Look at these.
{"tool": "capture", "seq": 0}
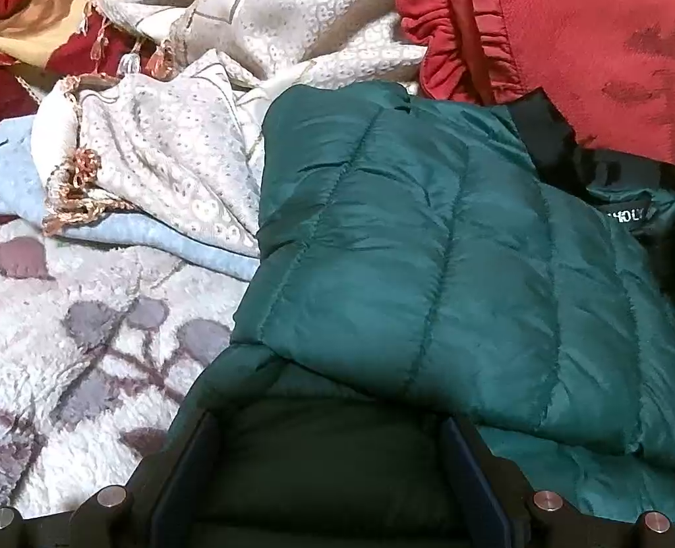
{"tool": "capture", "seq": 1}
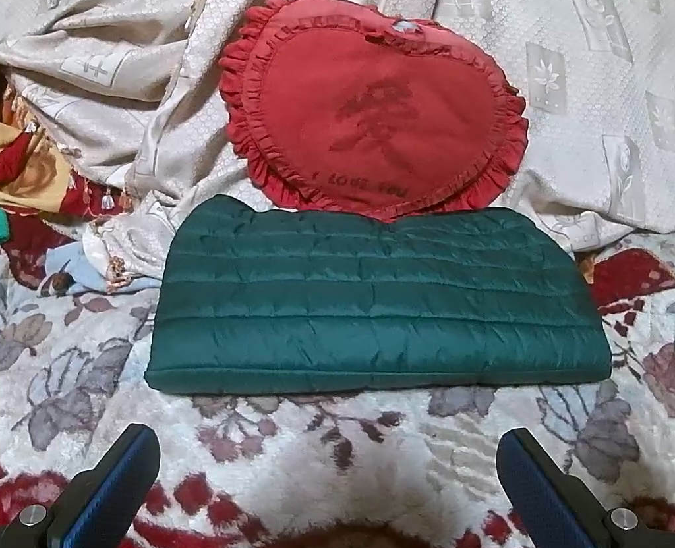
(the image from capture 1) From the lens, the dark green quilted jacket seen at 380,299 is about 0.343m away.
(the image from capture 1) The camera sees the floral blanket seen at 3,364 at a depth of 0.343m.
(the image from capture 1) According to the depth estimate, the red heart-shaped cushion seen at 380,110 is 0.507m from the camera.
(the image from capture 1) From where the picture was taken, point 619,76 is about 0.575m away.
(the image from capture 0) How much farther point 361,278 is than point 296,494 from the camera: 0.039m.
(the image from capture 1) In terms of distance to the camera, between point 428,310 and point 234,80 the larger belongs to point 234,80.
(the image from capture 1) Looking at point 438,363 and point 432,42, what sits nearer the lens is point 438,363.
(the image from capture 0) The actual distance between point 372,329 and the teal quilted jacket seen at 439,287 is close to 0.029m.
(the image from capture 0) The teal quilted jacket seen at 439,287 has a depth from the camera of 0.128m.
